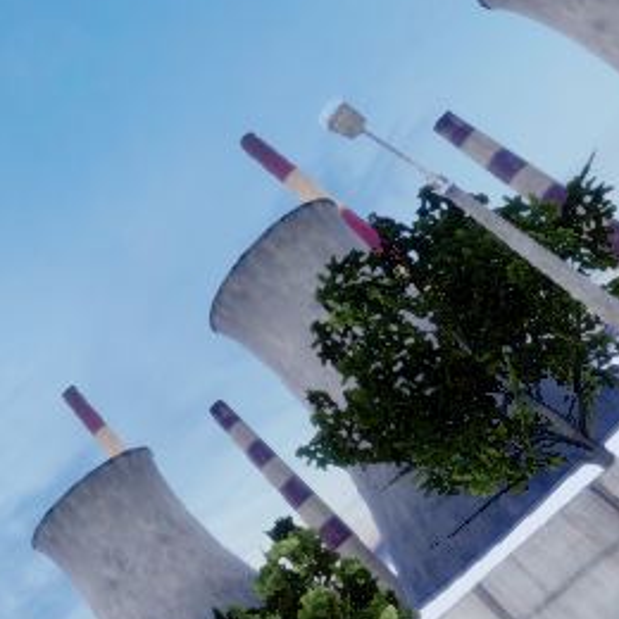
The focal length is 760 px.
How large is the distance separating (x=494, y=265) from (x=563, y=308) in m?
2.01

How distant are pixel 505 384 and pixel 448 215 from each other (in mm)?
4134

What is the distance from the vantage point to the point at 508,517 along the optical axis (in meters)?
81.9

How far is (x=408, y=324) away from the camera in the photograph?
1885 cm

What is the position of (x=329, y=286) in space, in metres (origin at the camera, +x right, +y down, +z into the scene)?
(0.28, -0.52, 18.44)

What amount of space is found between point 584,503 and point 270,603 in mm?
10373

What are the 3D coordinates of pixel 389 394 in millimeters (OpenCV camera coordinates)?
(1369, 1668, 15612)

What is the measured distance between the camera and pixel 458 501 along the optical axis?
280 ft

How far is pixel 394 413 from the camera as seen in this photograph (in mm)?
16771

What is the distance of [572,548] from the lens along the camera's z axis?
574 inches

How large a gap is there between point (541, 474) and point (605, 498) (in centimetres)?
7139

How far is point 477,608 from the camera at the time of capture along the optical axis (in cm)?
1518

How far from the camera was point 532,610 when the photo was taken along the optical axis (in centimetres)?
1484

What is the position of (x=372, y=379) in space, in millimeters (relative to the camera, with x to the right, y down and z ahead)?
(1051, 1390, 15555)

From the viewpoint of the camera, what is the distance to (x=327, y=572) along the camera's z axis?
896 inches

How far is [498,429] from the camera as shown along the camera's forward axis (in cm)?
1862

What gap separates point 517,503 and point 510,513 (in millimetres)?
1188
